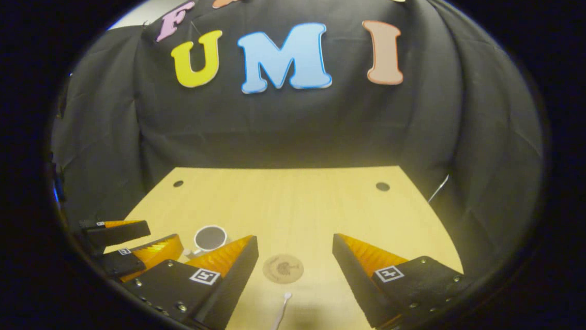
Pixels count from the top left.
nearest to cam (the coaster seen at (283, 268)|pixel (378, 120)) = The coaster seen at (283, 268)
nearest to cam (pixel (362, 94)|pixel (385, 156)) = Pixel (362, 94)
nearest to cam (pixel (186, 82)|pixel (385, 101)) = Pixel (385, 101)
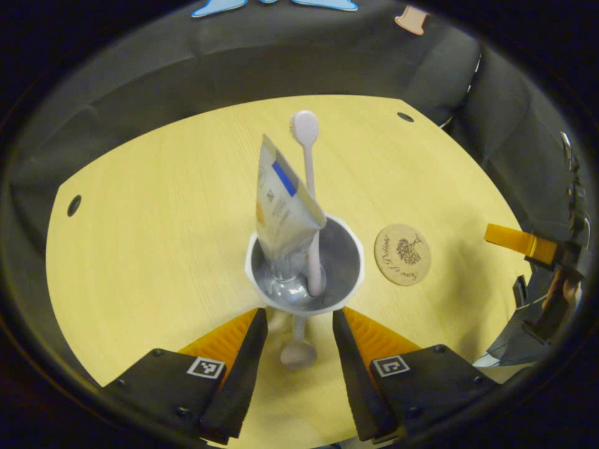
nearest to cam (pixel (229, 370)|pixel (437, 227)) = Pixel (229, 370)
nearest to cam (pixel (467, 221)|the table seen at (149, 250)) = The table seen at (149, 250)
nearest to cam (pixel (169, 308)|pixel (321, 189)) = Pixel (169, 308)
